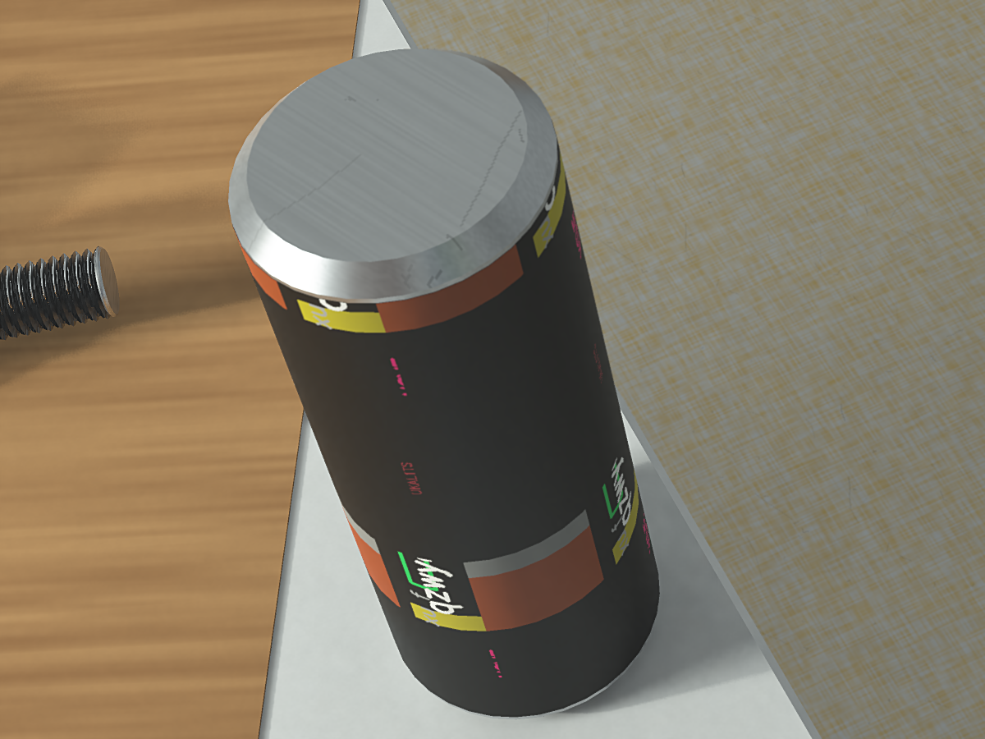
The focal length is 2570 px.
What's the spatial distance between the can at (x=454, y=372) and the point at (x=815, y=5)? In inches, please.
61.9 inches
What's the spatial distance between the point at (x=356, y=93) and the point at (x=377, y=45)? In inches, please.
8.0 inches
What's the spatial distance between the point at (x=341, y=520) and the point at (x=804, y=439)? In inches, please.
46.7 inches
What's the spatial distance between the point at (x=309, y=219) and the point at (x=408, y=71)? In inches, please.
1.3 inches
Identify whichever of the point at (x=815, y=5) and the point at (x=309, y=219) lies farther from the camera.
the point at (x=815, y=5)
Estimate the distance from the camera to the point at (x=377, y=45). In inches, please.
24.1 inches
